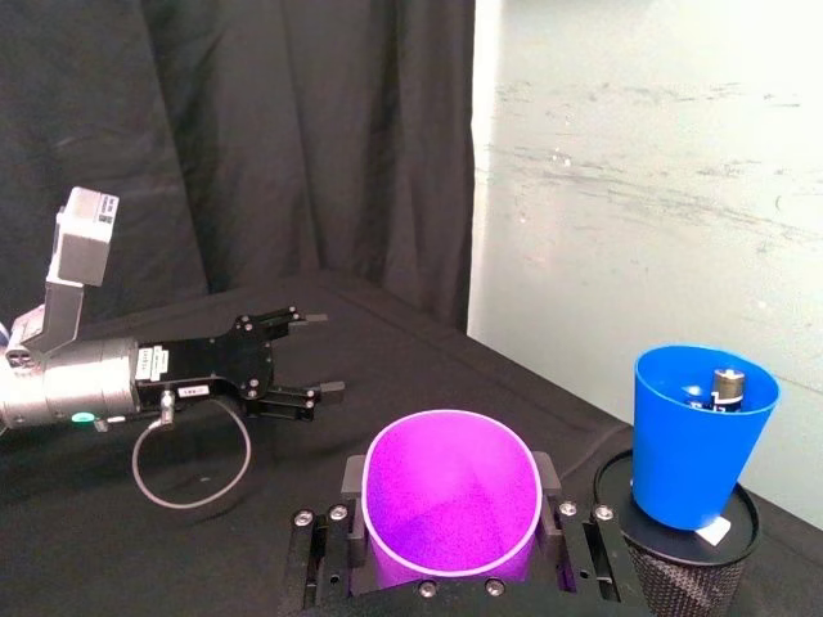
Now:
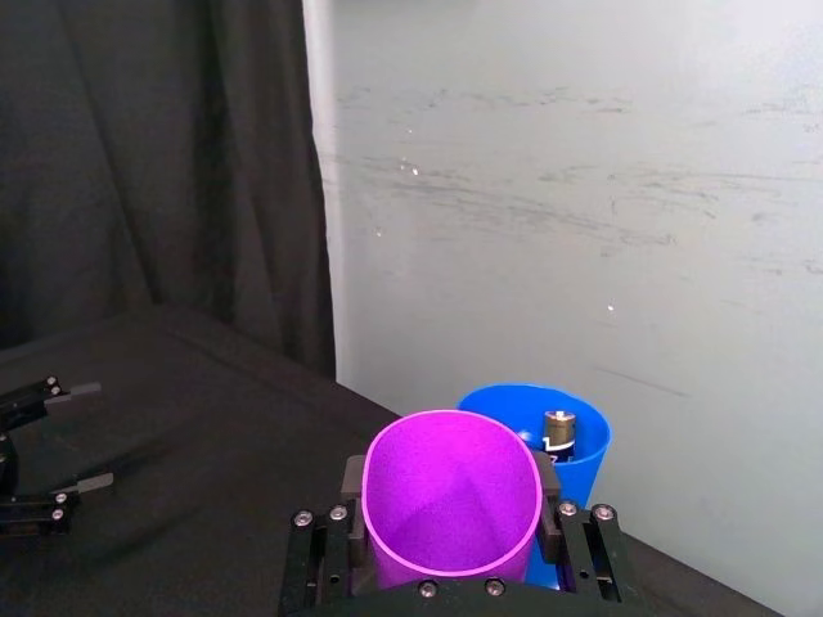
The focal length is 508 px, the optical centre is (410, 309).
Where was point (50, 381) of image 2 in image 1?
[291, 309]
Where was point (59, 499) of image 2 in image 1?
[309, 394]
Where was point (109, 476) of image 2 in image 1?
[341, 383]
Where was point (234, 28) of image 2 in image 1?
[414, 28]
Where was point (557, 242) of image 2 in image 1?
[710, 235]
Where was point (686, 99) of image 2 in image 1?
out of view
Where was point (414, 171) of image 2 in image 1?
[566, 162]
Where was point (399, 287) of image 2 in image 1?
[537, 271]
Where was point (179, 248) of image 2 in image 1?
[346, 221]
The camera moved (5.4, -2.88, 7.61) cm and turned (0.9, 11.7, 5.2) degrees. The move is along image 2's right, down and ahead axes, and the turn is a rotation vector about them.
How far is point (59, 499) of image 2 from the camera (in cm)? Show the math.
Same point in image 1: (309, 394)
Lens distortion: small
With the camera's turn undone = (309, 394) rotated by (-0.9, -11.7, -5.2) degrees = (204, 422)
Shift in x = 204 − 59 = 145 px
Pixels from centre = 204 − 410 = -206 px
Depth = (focal length × move right − pixels from centre × move ahead) ÷ shift = (508 × 5.4 − (-206) × 7.61) ÷ 145 = (2743.2 − (-1567.66)) ÷ 145 = 4310.86 ÷ 145 = 29.7 cm
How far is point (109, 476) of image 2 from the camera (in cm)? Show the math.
Same point in image 1: (341, 383)
Lens distortion: small
With the camera's turn undone = (341, 383) rotated by (-0.9, -11.7, -5.2) degrees = (239, 406)
Shift in x = 239 − 109 = 130 px
Pixels from centre = 239 − 410 = -171 px
Depth = (focal length × move right − pixels from centre × move ahead) ÷ shift = (508 × 5.4 − (-171) × 7.61) ÷ 130 = (2743.2 − (-1301.31)) ÷ 130 = 4044.51 ÷ 130 = 31.1 cm
